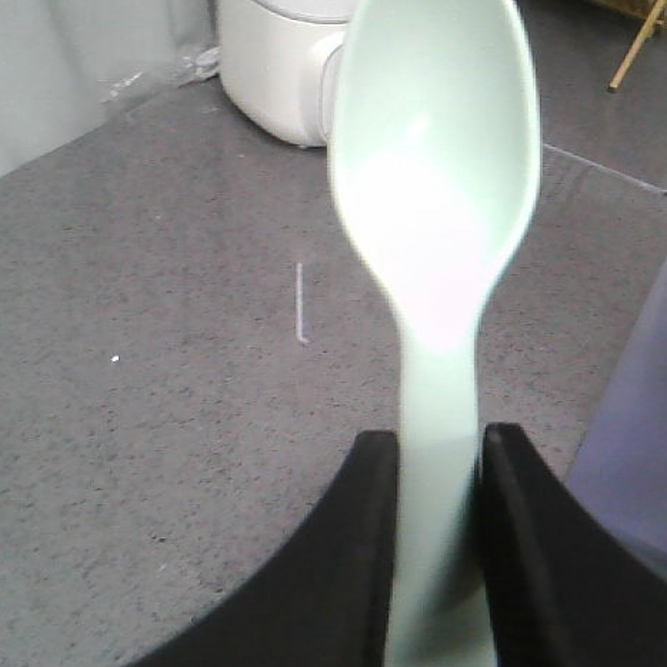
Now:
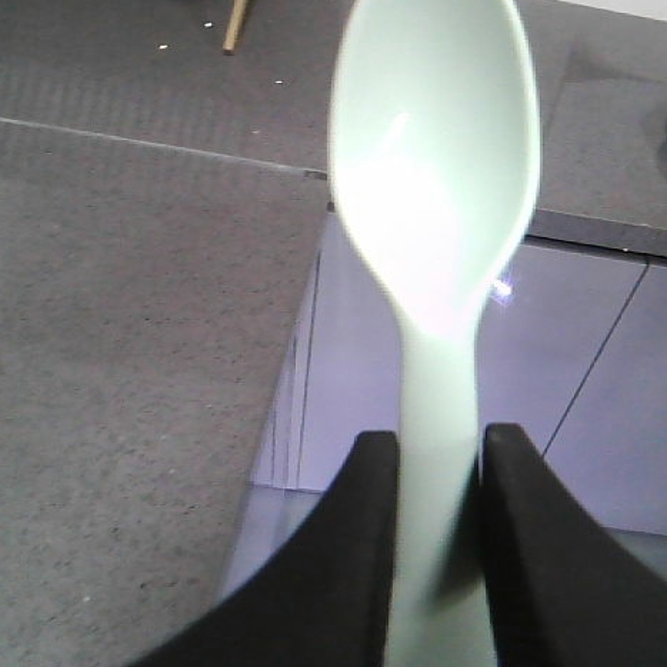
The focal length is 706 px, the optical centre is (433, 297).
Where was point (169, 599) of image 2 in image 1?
hidden
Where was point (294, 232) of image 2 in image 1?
[651, 235]
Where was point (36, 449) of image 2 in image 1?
hidden
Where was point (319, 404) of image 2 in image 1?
hidden
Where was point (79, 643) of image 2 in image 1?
hidden
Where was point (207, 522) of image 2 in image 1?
[564, 419]
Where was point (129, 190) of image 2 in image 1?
hidden
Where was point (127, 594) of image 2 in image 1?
hidden
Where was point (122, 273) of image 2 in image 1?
hidden
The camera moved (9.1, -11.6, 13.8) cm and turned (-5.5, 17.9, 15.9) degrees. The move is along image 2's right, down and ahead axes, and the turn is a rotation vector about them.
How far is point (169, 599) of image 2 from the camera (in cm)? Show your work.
Same point in image 1: hidden, so can't triangulate
Depth by eye ≈ 45.2 cm
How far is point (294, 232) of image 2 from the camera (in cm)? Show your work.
Same point in image 1: (651, 235)
Lens distortion: small
With the camera's turn undone = (651, 235) rotated by (5.5, -17.9, -15.9) degrees = (394, 144)
Shift in x = 394 − 294 = 100 px
Pixels from centre = 394 − 433 = -39 px
Depth = (focal length × move right − pixels from centre × move ahead) ÷ shift = (706 × 9.1 − (-39) × 13.8) ÷ 100 = (6424.6 − (-538.2)) ÷ 100 = 6962.8 ÷ 100 = 69.6 cm
